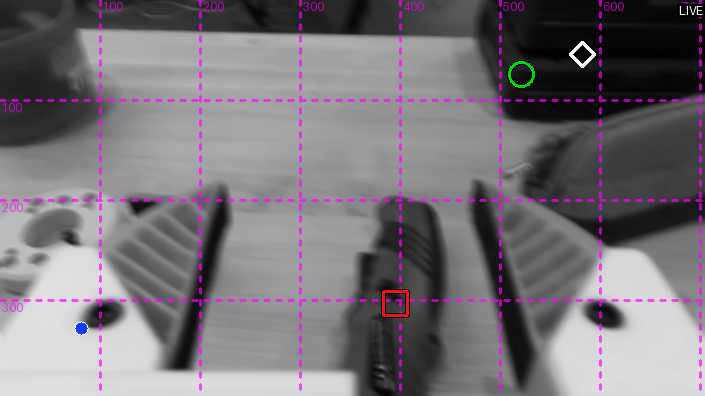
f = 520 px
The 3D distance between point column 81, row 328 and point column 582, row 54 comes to 45.9 cm.
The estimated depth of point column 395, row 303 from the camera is 29.9 cm.
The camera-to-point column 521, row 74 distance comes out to 46.0 cm.
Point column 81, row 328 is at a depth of 11.5 cm.
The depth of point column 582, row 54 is 45.6 cm.
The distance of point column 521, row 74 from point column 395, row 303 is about 26.6 cm.
